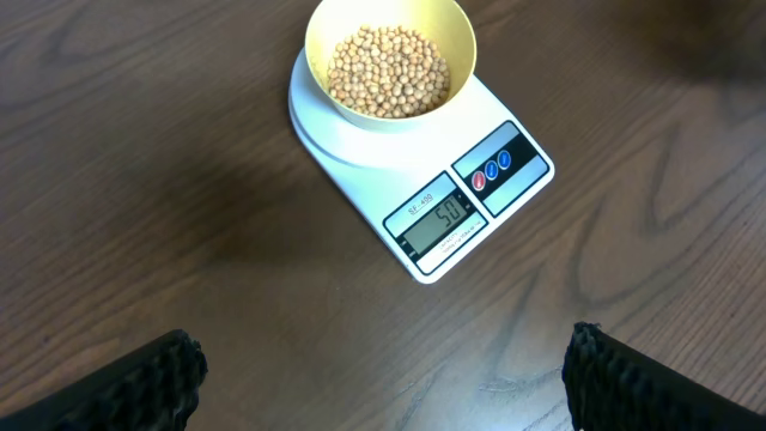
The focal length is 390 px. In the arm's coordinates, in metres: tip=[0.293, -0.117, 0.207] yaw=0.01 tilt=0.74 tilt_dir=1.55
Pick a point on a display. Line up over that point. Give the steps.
Display: at (443, 219)
Going straight down, the gripper lands at: (376, 337)
Gap right in the picture ~ 0.051 m
Gap up in the picture ~ 0.089 m
Picture right, in the arm's axes = (cos(yaw), sin(yaw)) = (cos(0.01), sin(0.01)) = (1.000, 0.010)
Picture up, in the arm's axes = (-sin(yaw), cos(yaw)) = (-0.010, 1.000)
Move = gap right * picture right + gap up * picture up = 0.051 * (1.000, 0.010) + 0.089 * (-0.010, 1.000) = (0.050, 0.090) m
Target = tip + move = (0.293, -0.117) + (0.050, 0.090) = (0.343, -0.027) m
Length of the move = sqrt(0.050**2 + 0.090**2) = 0.103 m
Lined up to begin with (within 0.02 m)? 0.103 >= 0.02, so no
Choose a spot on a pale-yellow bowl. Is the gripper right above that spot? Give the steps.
Pale-yellow bowl: at (456, 40)
Going straight down, the gripper lands at: (376, 337)
Gap right in the picture ~ 0.056 m
Gap up in the picture ~ 0.213 m
Picture right, in the arm's axes = (cos(yaw), sin(yaw)) = (cos(0.01), sin(0.01)) = (1.000, 0.010)
Picture up, in the arm's axes = (-sin(yaw), cos(yaw)) = (-0.010, 1.000)
Move = gap right * picture right + gap up * picture up = 0.056 * (1.000, 0.010) + 0.213 * (-0.010, 1.000) = (0.054, 0.214) m
Target = tip + move = (0.293, -0.117) + (0.054, 0.214) = (0.347, 0.097) m
Length of the move = sqrt(0.054**2 + 0.214**2) = 0.221 m
Lined up (within 0.02 m)? 0.221 >= 0.02, so no
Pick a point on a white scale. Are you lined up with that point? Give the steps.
White scale: at (437, 180)
Going straight down, the gripper lands at: (376, 337)
Gap right in the picture ~ 0.046 m
Gap up in the picture ~ 0.121 m
Picture right, in the arm's axes = (cos(yaw), sin(yaw)) = (cos(0.01), sin(0.01)) = (1.000, 0.010)
Picture up, in the arm's axes = (-sin(yaw), cos(yaw)) = (-0.010, 1.000)
Move = gap right * picture right + gap up * picture up = 0.046 * (1.000, 0.010) + 0.121 * (-0.010, 1.000) = (0.045, 0.121) m
Target = tip + move = (0.293, -0.117) + (0.045, 0.121) = (0.338, 0.004) m
Length of the move = sqrt(0.045**2 + 0.121**2) = 0.129 m
Lined up (within 0.02 m)? 0.129 >= 0.02, so no
